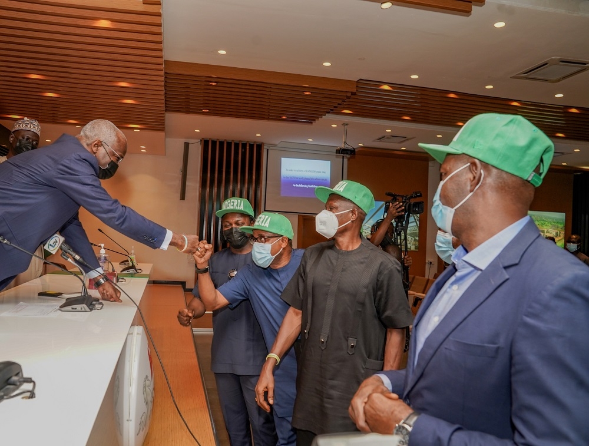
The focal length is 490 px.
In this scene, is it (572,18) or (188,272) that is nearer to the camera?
(572,18)

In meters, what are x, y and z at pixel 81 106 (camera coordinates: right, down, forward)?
(-3.04, -1.66, 7.01)

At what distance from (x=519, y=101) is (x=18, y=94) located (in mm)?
7068

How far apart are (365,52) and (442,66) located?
1.06 meters

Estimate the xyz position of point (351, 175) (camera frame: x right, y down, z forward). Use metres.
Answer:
(1.37, -1.13, 11.72)

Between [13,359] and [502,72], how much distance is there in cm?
625

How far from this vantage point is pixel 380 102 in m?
7.46

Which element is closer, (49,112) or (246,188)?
(49,112)

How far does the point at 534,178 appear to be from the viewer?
3.45 feet

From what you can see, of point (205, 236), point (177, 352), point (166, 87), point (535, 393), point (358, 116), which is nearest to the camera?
point (535, 393)

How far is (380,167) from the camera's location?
1182 cm

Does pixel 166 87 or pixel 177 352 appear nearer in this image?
pixel 177 352

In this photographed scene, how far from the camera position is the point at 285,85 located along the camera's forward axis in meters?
6.58

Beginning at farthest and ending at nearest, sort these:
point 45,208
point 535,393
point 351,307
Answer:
point 45,208 → point 351,307 → point 535,393

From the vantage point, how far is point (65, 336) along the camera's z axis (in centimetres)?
173

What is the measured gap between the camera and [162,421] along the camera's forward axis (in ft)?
7.41

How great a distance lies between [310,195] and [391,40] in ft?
21.2

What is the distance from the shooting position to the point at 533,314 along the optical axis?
87cm

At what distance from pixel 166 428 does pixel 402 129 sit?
7.81 metres

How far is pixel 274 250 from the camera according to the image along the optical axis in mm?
2723

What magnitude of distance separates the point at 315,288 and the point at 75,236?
1.70m

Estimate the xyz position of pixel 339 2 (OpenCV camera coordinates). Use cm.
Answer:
(41, -201, 446)

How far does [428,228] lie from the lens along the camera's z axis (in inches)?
486
